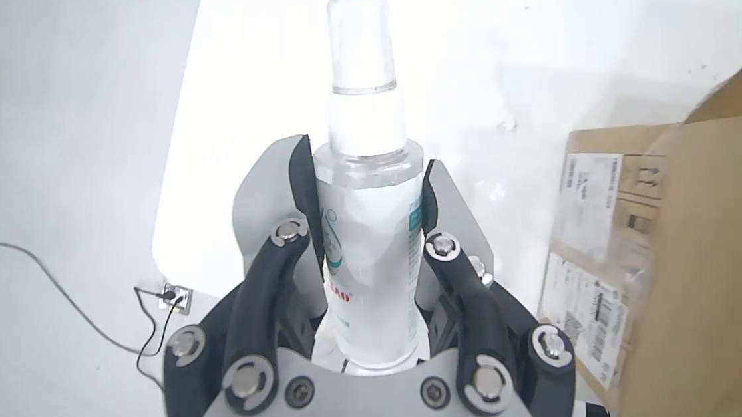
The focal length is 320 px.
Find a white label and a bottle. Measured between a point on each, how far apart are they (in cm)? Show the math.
White label: pixel (591, 176), depth ≈ 31.6 cm
Bottle: pixel (369, 169), depth ≈ 10.6 cm
Offset in the image plane ≈ 22.4 cm
Depth offset = 31.6 − 10.6 = 21.0 cm
Distance = √(offset in the image plane² + depth offset²) = √(22.4² + 21.0²) = 30.7 cm
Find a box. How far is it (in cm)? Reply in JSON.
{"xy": [677, 281], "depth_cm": 19.3}
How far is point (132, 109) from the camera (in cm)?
103.5
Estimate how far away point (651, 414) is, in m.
0.192
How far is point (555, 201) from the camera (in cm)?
37.8
